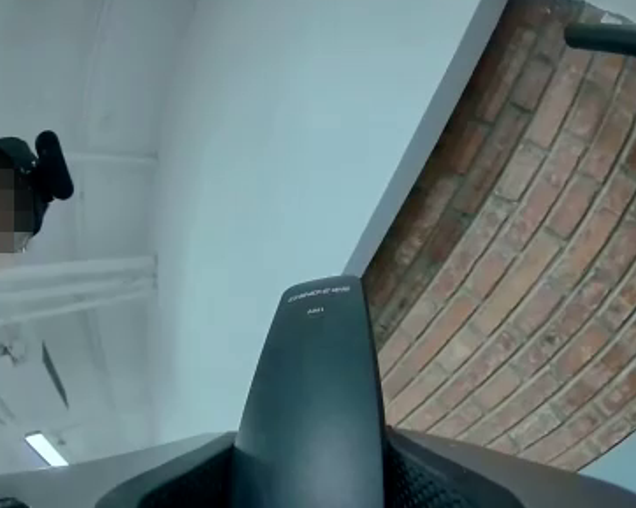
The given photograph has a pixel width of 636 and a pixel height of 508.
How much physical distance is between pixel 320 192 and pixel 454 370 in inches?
19.31

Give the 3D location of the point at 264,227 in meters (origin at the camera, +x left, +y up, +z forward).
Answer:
(0.150, 0.076, 0.745)

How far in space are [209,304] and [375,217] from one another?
814 millimetres

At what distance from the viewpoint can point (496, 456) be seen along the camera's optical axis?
0.06 meters

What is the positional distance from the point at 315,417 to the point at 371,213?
0.45 metres

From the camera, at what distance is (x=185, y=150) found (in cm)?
118.3

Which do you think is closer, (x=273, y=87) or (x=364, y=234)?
(x=364, y=234)

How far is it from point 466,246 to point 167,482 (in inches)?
22.63

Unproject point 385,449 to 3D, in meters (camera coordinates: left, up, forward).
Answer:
(-0.026, -0.072, 0.082)

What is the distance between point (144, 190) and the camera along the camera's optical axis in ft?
5.37

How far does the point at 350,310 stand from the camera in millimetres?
124

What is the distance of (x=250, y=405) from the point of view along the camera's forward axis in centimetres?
9.8

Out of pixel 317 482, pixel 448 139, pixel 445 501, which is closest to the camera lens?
pixel 445 501

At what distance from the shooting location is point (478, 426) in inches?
18.14

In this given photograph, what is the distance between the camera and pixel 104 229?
5.129ft

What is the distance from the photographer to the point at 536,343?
404 millimetres

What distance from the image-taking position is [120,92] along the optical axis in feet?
4.14

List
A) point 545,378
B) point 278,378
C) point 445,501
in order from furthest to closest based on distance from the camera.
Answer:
point 545,378 > point 278,378 > point 445,501

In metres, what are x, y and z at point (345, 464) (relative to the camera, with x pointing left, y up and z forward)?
(-0.010, -0.075, 0.077)

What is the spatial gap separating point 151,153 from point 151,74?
0.49m

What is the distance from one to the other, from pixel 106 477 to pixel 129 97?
6.339 ft

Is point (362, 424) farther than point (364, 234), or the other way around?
point (364, 234)
